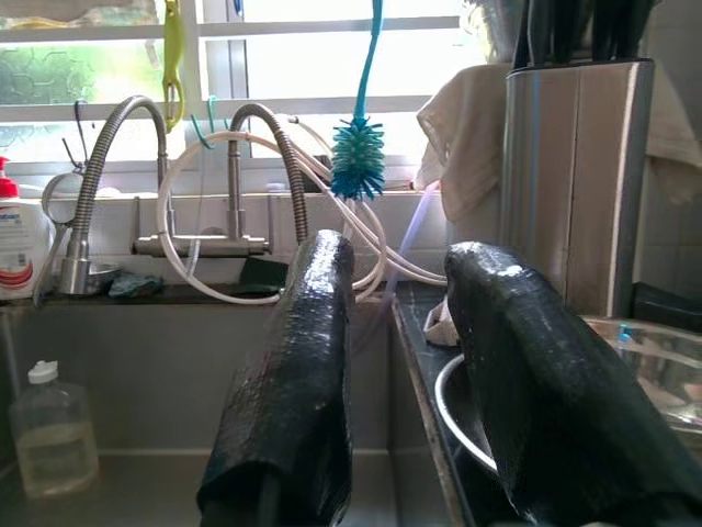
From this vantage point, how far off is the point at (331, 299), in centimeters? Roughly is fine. 7
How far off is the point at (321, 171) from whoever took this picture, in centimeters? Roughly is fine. 50
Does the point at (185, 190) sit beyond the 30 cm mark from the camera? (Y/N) Y.
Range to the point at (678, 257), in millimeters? 612
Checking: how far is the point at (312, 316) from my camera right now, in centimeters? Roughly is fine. 6
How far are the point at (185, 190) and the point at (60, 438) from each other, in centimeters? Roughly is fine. 35
